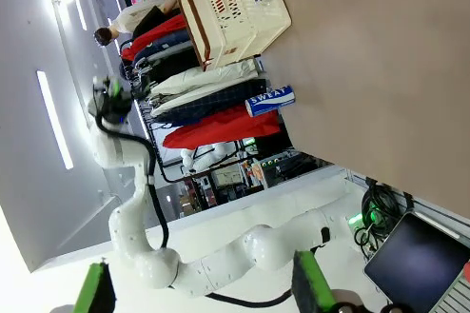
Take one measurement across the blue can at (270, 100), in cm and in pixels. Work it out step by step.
Real span ≈ 13.9 cm
Edge pixels: (246, 109), (293, 93)
Span in pixels = √((293 - 246)² + (109 - 93)²) = 50 px
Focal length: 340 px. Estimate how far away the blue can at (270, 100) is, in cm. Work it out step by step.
Distance = focal length · real span / span in pixels = 340 · 13.9 / 50 = 94.5 cm
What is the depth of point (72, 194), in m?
3.351
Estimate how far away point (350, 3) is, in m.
0.449
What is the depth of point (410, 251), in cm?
63.1
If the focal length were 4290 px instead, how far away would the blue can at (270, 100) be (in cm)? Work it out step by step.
Distance = focal length · real span / span in pixels = 4290 · 13.9 / 50 = 1192.6 cm
